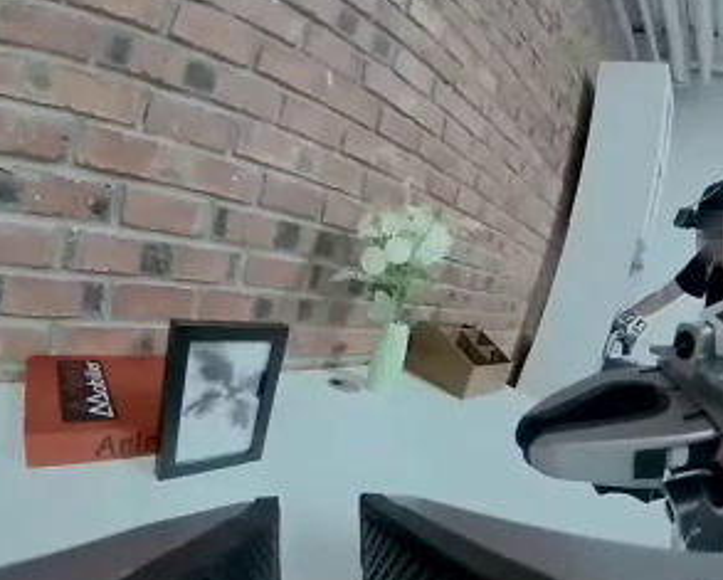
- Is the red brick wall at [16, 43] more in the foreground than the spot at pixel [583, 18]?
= Yep.
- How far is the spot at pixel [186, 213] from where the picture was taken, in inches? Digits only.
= 17.3
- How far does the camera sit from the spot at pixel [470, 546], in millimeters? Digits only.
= 69
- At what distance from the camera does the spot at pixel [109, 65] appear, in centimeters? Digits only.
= 32.4
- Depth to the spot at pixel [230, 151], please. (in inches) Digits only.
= 18.1
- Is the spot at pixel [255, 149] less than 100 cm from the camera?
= Yep.
